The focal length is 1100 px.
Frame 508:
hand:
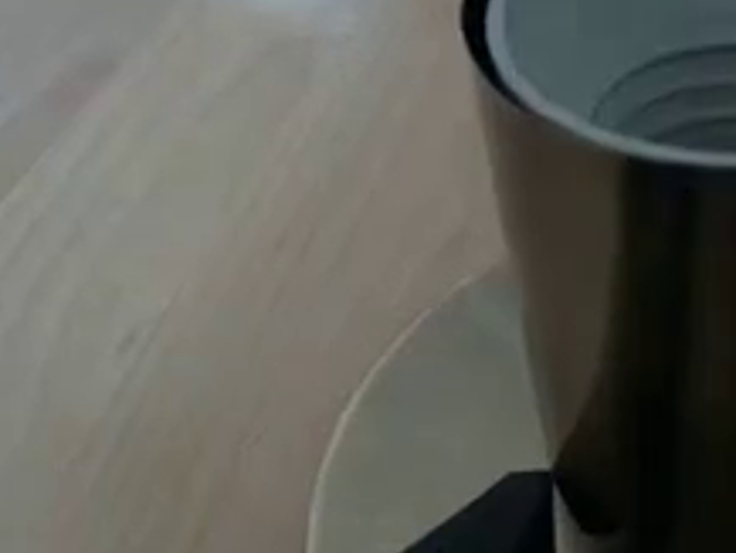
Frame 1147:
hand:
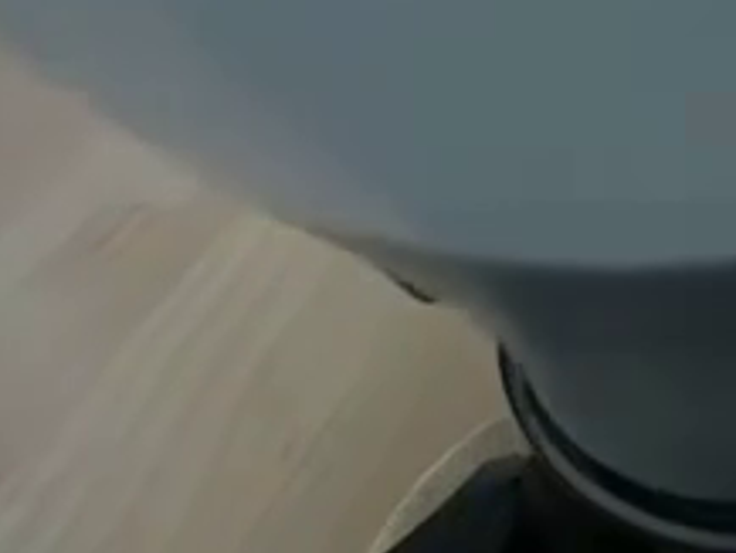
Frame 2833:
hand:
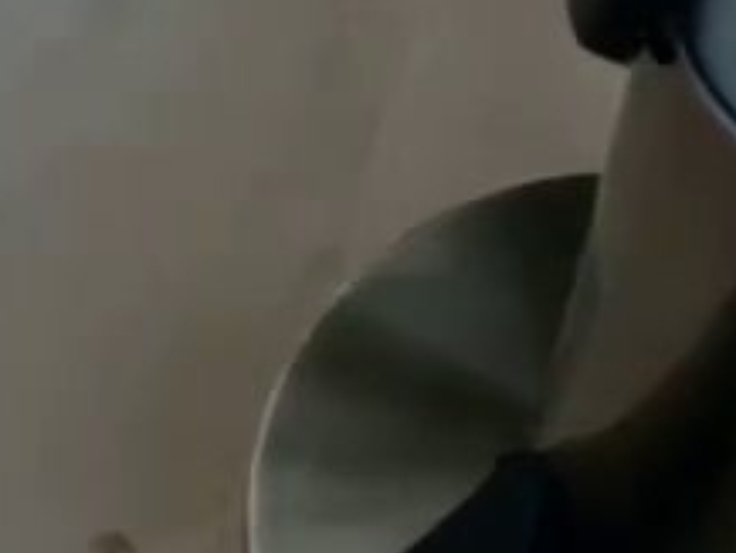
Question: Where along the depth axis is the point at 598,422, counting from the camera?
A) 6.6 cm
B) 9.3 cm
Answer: B

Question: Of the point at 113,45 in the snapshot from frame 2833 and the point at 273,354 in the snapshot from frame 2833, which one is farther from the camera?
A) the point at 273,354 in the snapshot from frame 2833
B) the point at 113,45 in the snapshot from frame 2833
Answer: B

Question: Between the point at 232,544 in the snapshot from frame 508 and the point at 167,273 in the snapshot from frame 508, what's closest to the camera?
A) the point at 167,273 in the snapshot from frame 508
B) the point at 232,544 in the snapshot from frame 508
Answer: B

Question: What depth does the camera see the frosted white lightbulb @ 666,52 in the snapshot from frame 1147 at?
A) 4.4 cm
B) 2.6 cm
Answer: A

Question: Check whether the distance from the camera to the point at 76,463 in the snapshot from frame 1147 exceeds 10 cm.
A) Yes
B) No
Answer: A

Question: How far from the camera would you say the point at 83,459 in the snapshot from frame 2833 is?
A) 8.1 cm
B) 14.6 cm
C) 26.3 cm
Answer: B

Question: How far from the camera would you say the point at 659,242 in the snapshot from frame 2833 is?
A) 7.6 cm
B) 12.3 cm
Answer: A

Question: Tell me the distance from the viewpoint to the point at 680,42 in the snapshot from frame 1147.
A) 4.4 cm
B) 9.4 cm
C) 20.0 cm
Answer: A

